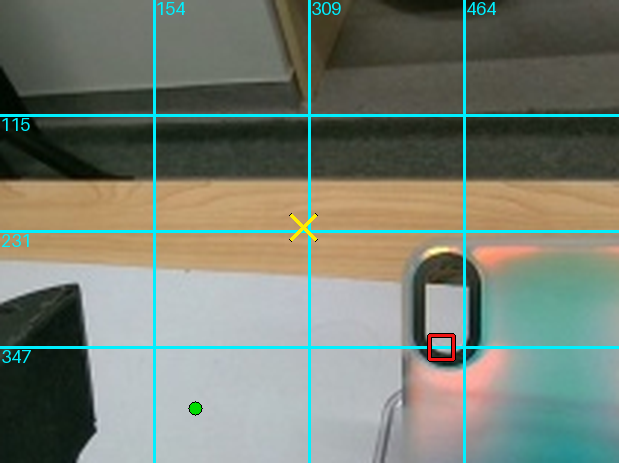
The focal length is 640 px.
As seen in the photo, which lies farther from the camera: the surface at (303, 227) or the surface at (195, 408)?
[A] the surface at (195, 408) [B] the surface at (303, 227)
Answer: [B] the surface at (303, 227)
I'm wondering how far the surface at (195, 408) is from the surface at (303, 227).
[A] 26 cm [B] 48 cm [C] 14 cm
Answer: [C] 14 cm
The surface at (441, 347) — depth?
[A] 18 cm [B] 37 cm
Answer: [A] 18 cm
